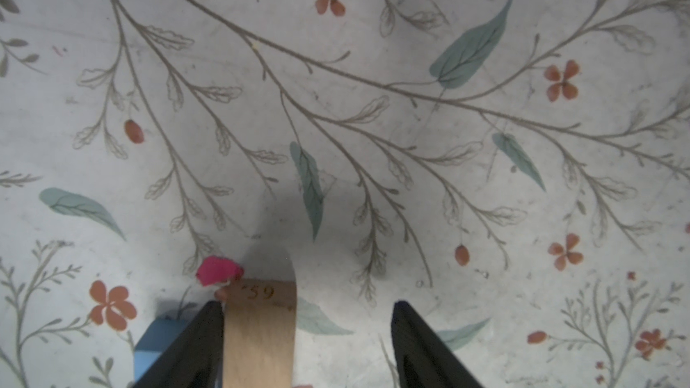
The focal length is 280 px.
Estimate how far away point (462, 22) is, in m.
0.094
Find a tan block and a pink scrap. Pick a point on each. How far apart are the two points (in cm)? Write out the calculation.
Tan block: at (260, 338), depth ~ 9.3 cm
Pink scrap: at (217, 271), depth ~ 10.5 cm
Difference in the image plane ~ 2.5 cm
Depth difference = 10.5 - 9.3 = 1.2 cm
Total distance = sqrt(difference in the image plane**2 + depth difference**2) = sqrt(2.5**2 + 1.2**2) = 2.8 cm
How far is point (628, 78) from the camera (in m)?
0.099
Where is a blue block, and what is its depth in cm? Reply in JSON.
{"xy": [150, 343], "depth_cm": 9.6}
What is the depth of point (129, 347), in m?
0.109
